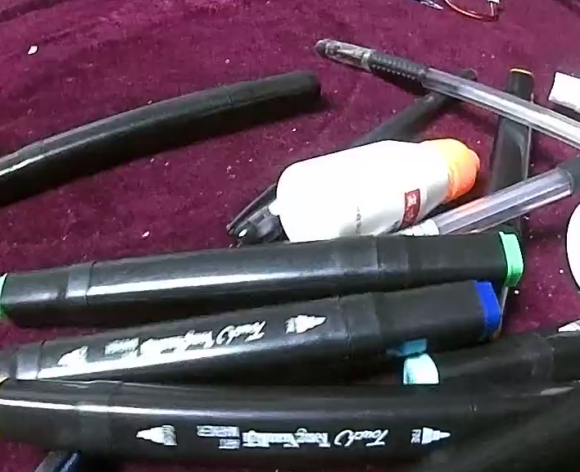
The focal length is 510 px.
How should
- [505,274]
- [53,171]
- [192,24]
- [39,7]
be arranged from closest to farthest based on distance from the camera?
[505,274] → [53,171] → [192,24] → [39,7]

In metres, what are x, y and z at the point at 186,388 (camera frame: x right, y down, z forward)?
(-0.021, 0.031, 0.098)

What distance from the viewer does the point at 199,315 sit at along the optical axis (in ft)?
0.401

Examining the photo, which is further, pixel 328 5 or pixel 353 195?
pixel 328 5

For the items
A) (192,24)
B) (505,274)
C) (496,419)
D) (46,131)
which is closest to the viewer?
(496,419)

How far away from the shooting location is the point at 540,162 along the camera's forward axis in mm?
176

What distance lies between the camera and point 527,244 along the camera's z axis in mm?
146

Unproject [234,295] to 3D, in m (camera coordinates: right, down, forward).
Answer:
(-0.013, 0.014, 0.119)

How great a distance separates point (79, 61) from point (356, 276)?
0.668 ft

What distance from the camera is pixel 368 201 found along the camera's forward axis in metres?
0.130

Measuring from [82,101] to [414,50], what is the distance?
6.30 inches

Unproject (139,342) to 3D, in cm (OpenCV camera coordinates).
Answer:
(-3.4, 2.3, 10.7)

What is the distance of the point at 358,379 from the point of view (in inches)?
4.46

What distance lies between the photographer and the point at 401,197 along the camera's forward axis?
0.134 metres

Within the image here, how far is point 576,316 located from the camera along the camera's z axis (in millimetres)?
131

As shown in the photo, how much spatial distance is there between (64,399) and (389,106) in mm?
164

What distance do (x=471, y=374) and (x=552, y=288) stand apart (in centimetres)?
5.4

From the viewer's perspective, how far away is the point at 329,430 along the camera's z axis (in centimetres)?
9.1

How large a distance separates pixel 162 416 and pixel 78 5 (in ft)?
1.014

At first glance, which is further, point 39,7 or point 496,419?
point 39,7

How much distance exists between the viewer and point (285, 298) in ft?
0.386

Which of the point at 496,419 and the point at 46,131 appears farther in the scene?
the point at 46,131

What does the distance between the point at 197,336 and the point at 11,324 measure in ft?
0.223
